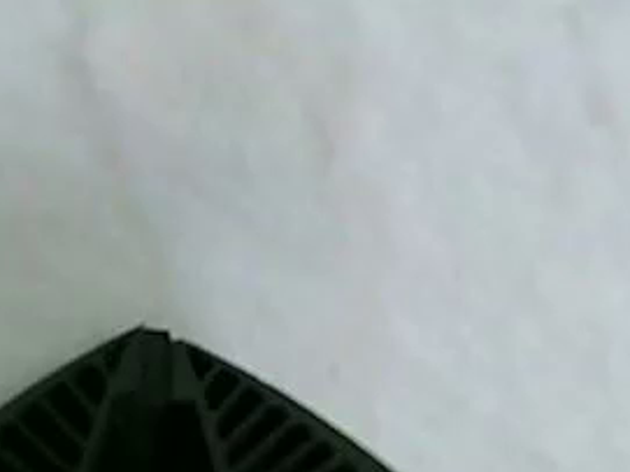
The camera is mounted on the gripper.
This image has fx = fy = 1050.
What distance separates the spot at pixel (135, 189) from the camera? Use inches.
It's roughly 4.7 in from the lens.
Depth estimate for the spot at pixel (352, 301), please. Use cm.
Somewhere near 12.4 cm.
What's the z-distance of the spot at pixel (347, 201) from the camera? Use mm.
Around 121 mm.
